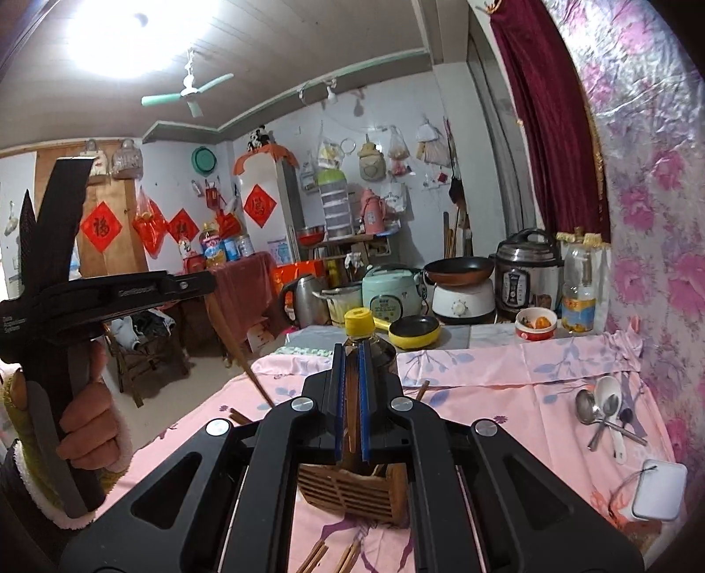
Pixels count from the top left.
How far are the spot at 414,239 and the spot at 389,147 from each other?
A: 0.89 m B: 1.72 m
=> A
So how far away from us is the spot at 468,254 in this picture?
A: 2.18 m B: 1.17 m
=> A
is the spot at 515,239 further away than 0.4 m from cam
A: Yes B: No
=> A
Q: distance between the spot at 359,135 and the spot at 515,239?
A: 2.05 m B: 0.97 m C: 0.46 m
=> A
